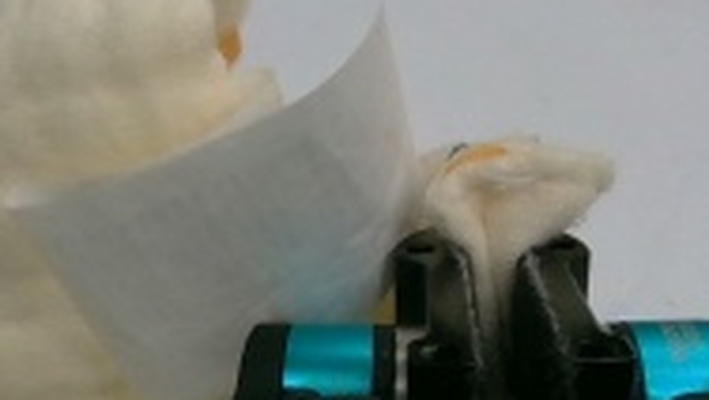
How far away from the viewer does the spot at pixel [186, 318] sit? Approximately 4.2 inches.
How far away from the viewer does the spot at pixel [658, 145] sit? Approximately 8.4 inches.
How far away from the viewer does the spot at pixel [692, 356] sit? Approximately 3.1 inches.
